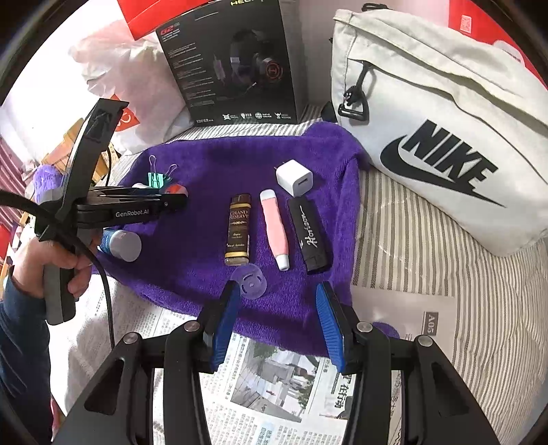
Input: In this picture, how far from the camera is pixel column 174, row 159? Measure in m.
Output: 0.290 m
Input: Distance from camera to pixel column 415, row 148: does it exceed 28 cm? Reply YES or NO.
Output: NO
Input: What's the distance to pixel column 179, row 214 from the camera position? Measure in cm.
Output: 23.9 cm
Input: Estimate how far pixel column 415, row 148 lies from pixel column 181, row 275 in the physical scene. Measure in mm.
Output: 264 mm
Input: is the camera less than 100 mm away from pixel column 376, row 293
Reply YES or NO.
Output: NO
